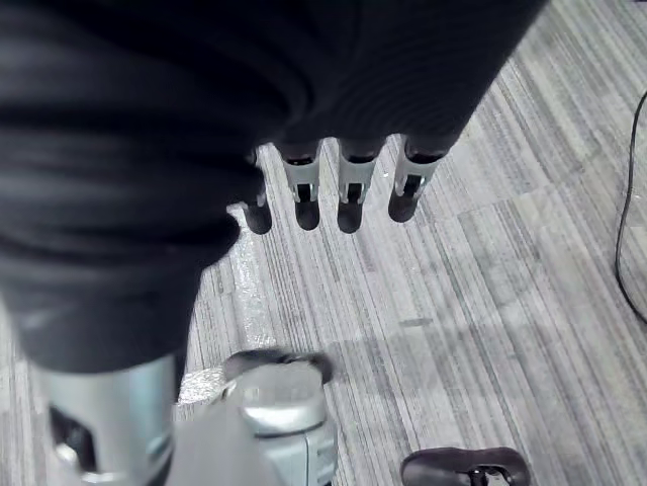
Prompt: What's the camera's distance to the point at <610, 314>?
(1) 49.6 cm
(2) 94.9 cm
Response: 1

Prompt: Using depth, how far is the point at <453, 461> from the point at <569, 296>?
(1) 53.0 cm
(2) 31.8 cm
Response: 2

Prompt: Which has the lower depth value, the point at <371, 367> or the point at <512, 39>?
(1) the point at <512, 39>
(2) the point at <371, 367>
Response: 1

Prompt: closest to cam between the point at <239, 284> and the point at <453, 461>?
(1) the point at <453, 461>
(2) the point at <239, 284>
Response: 1

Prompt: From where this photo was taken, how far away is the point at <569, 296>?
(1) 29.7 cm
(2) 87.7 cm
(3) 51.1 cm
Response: 3

